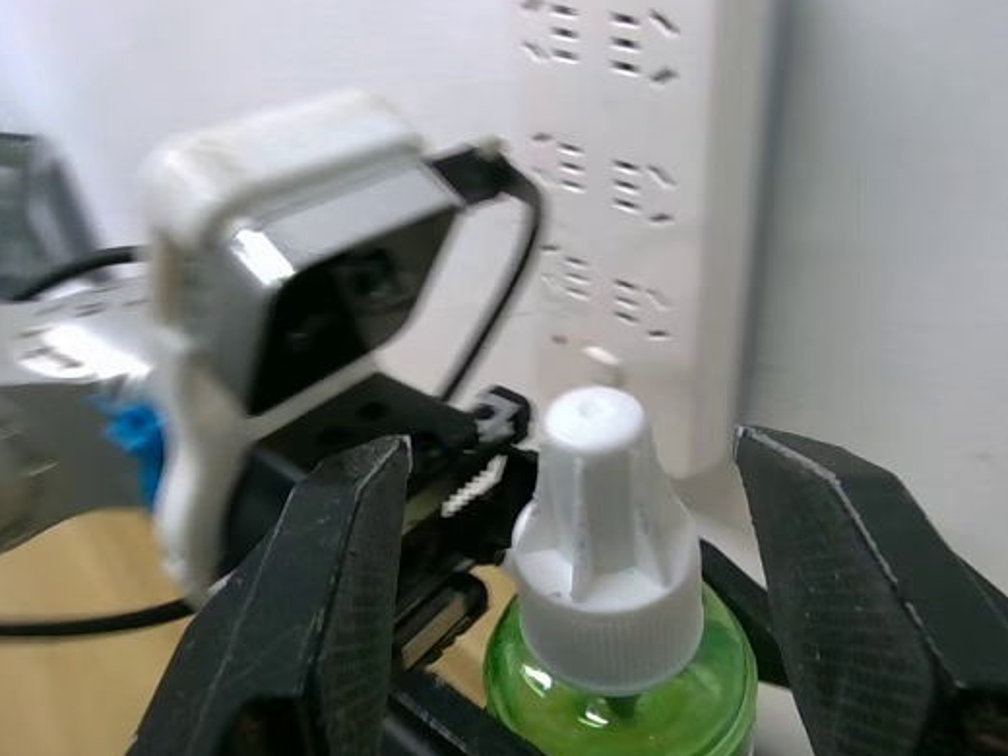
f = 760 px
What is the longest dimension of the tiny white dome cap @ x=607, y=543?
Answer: Roughly 48 millimetres
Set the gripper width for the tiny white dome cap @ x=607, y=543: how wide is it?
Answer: Roughly 29 millimetres
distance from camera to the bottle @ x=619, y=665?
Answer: Roughly 116 millimetres
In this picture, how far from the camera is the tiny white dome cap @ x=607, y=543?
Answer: Roughly 110 millimetres
